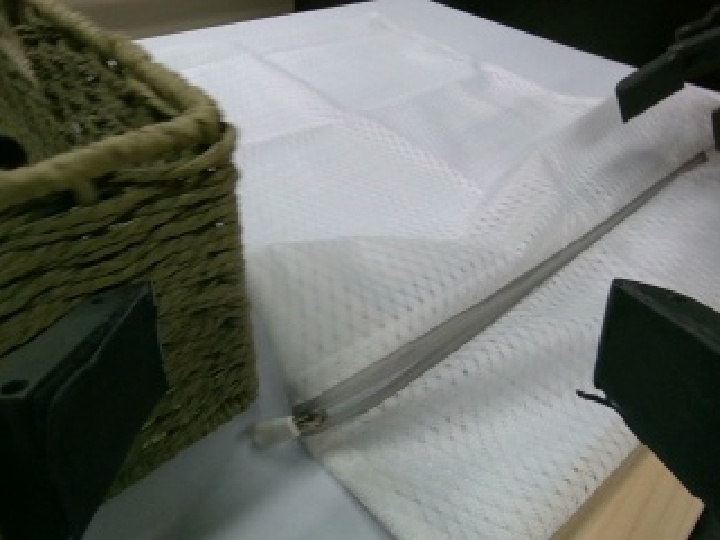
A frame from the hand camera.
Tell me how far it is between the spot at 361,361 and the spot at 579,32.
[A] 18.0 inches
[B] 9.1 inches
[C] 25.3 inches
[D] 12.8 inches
C
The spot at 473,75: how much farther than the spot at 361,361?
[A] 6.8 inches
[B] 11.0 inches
B
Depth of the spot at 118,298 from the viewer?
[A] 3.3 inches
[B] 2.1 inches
A
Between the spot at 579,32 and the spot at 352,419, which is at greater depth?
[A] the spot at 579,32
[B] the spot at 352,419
A
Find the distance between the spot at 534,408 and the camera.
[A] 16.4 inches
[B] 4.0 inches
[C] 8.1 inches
C
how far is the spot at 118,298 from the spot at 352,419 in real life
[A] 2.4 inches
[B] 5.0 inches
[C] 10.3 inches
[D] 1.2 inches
B
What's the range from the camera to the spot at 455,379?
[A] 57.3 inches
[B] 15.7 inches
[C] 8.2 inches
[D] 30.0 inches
C
